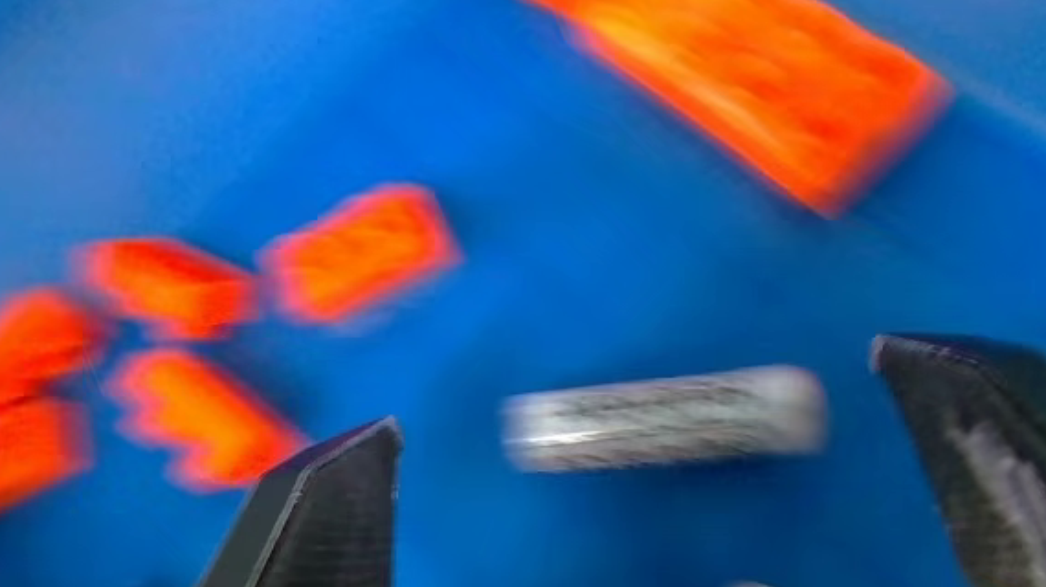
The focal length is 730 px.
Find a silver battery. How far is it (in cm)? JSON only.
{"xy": [758, 411], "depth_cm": 11.5}
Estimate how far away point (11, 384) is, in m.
0.157
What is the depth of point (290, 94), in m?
0.169
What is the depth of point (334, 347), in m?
0.148
